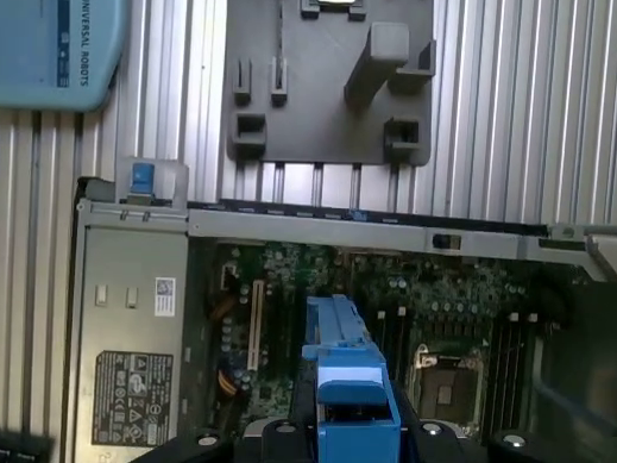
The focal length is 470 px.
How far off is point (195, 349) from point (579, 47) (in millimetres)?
493

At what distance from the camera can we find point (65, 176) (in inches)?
18.32

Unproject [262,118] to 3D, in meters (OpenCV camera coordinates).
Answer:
(-0.043, -0.105, 0.443)

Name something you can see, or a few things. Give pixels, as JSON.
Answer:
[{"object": "disk", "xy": [350, 364]}]

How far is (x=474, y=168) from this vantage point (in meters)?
0.491

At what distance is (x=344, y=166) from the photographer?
1.581 feet

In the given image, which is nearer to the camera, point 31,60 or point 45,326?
point 31,60

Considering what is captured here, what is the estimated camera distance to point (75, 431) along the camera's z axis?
11.96 inches

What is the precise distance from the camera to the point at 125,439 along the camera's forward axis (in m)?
0.307

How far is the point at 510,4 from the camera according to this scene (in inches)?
19.43

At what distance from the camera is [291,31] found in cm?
46.7

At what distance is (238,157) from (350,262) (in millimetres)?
152

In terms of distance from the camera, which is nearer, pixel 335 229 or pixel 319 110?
pixel 335 229

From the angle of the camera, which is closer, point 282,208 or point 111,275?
point 111,275

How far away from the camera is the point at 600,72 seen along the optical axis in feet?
1.642

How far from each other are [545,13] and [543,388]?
39.0 centimetres

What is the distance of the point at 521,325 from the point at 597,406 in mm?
112

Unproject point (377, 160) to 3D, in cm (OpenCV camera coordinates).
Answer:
(7.0, -7.2, 47.8)
